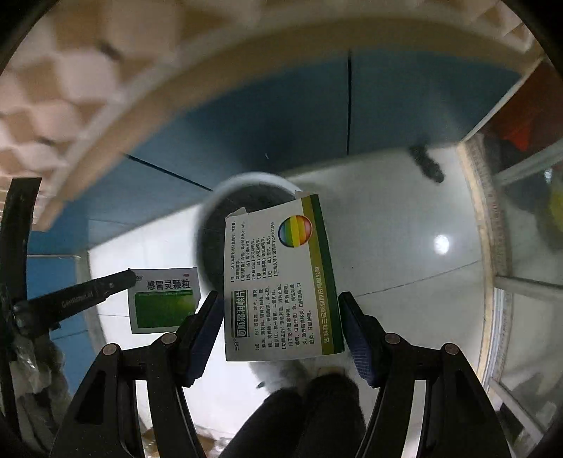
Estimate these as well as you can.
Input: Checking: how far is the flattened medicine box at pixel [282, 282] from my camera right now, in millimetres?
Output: 119
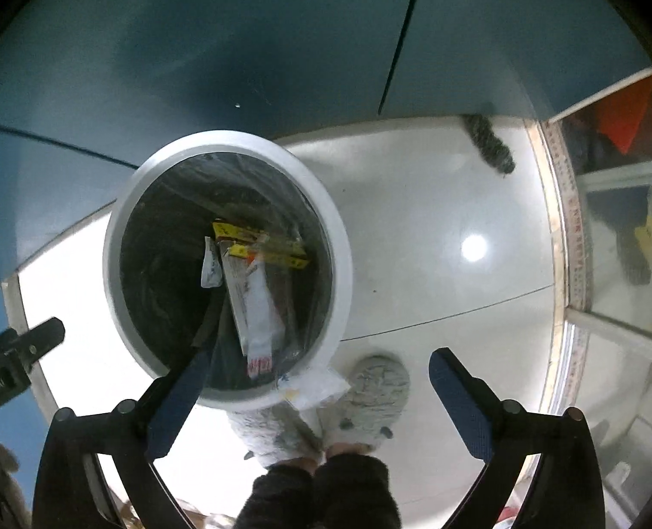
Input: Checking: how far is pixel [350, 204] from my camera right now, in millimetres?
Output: 399
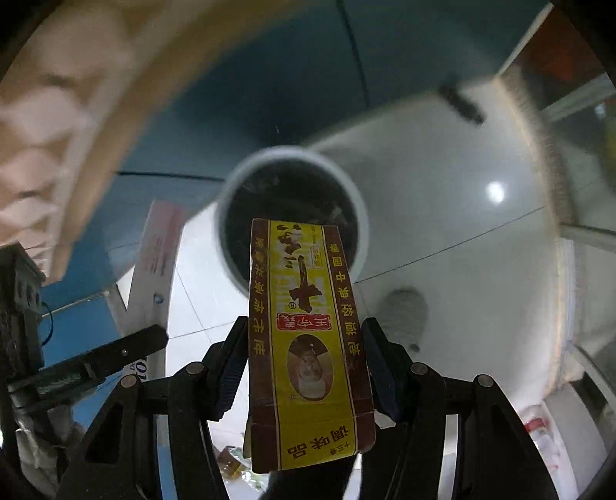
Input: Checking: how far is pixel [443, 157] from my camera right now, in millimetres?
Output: 451
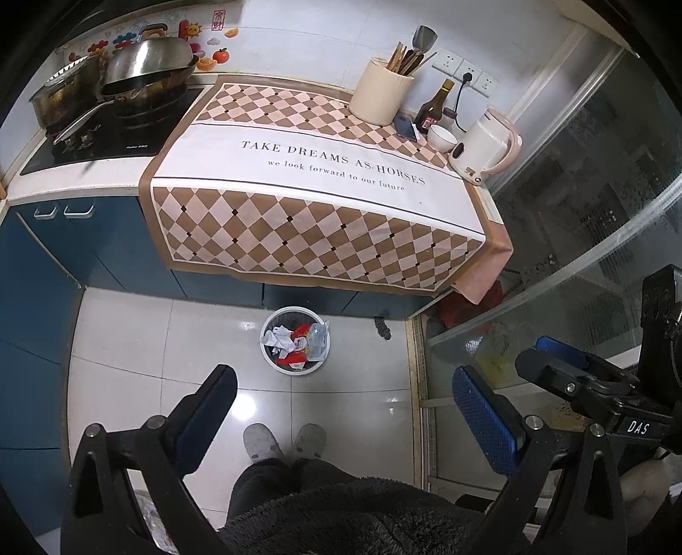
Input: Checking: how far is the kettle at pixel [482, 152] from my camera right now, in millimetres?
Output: 639
